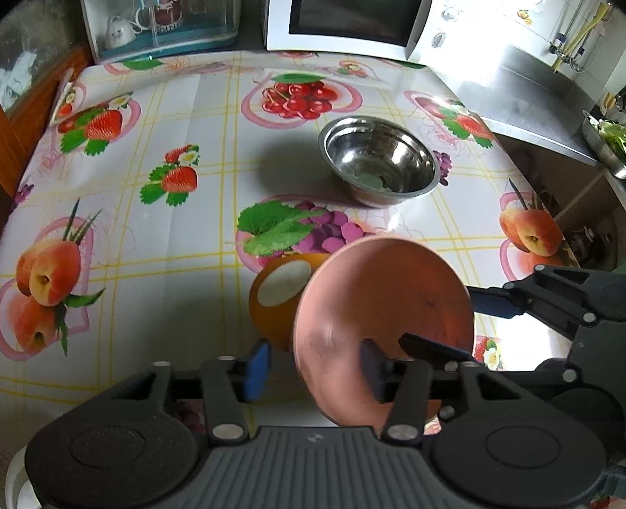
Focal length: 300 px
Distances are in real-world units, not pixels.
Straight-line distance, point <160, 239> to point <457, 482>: 28.9 cm.
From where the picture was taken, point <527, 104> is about 64.4 cm away.
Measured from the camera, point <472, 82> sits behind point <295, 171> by 28.6 cm.
